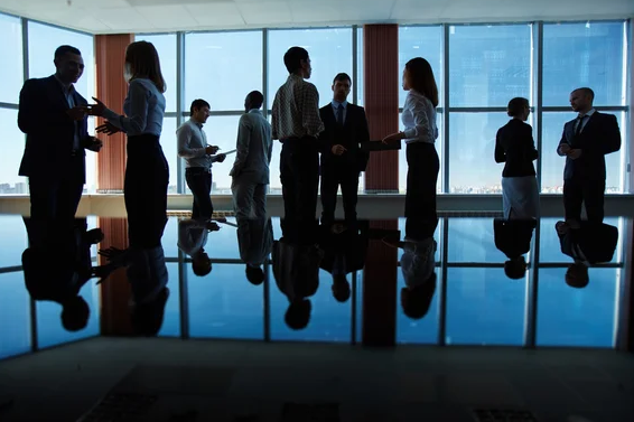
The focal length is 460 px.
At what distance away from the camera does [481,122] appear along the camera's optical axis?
10514 millimetres

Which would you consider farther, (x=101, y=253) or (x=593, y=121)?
(x=593, y=121)

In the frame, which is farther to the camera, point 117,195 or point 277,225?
point 117,195

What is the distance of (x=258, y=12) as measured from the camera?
9381mm

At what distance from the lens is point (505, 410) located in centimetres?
38

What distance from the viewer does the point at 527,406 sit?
0.39 metres

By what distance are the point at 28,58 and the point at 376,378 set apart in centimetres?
1170

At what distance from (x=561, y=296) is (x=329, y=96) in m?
10.4

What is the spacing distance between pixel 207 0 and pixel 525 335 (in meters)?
9.40

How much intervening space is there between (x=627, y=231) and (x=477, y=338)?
2.27 metres

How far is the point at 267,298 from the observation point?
85cm

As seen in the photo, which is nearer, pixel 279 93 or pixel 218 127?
pixel 279 93

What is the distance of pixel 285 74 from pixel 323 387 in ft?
35.5

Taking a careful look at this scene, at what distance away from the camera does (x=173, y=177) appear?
36.3 feet

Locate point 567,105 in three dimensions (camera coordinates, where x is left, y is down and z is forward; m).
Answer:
(-5.54, -2.33, 10.28)

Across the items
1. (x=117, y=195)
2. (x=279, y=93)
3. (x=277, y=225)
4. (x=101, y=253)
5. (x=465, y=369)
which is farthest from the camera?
(x=117, y=195)

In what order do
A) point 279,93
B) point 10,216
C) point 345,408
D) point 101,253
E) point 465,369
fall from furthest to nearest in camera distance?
point 10,216
point 279,93
point 101,253
point 465,369
point 345,408

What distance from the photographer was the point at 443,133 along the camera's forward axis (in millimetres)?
10474

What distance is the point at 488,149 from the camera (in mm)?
10584

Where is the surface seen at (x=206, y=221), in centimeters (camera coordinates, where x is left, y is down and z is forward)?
(83, 8, 347)

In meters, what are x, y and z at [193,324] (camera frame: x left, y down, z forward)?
(0.18, 0.16, 0.67)

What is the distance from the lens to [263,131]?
458 cm

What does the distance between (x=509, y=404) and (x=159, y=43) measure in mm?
11847
